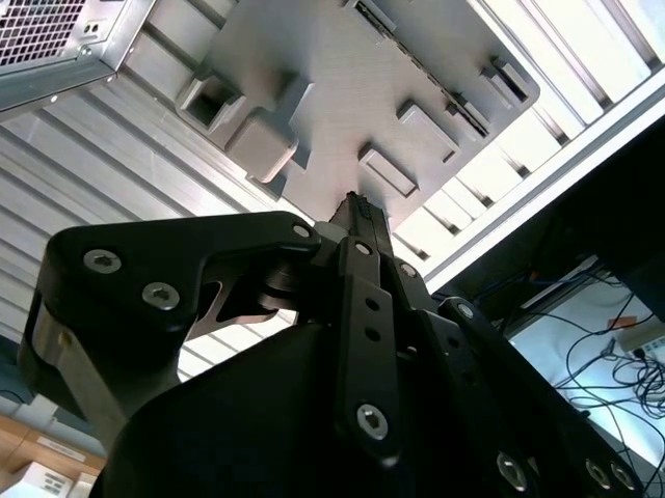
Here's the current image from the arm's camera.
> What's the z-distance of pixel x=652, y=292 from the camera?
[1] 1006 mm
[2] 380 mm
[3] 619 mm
[1] 1006 mm
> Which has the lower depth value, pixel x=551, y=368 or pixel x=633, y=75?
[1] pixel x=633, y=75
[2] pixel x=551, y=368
[1] pixel x=633, y=75
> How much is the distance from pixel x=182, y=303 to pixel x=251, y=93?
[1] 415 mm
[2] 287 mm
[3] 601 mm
[2] 287 mm
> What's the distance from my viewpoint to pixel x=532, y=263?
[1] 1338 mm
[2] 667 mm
[1] 1338 mm
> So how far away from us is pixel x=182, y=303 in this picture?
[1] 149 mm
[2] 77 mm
[2] 77 mm
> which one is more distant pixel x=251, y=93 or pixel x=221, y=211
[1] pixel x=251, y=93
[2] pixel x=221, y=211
[2] pixel x=221, y=211
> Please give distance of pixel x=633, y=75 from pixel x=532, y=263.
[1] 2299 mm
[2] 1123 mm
[2] 1123 mm
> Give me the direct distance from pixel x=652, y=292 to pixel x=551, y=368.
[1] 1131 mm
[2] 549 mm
[2] 549 mm
